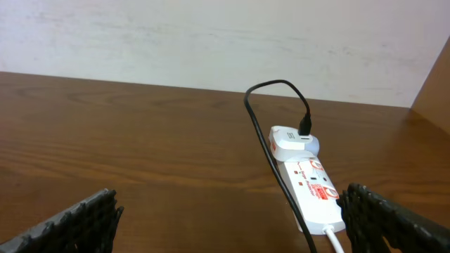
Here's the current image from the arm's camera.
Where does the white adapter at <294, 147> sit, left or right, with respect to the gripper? right
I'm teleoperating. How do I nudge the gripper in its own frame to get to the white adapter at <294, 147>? 0.105 m to the right, then 0.102 m down, then 0.226 m forward
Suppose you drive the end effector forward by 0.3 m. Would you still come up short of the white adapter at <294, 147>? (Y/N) N
